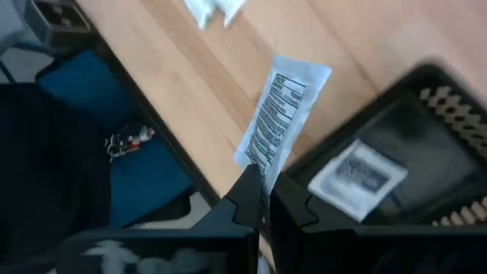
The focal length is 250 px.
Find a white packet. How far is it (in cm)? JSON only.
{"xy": [297, 78], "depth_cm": 8.5}
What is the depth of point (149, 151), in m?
0.57
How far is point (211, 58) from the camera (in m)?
0.23
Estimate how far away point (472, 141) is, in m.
0.16
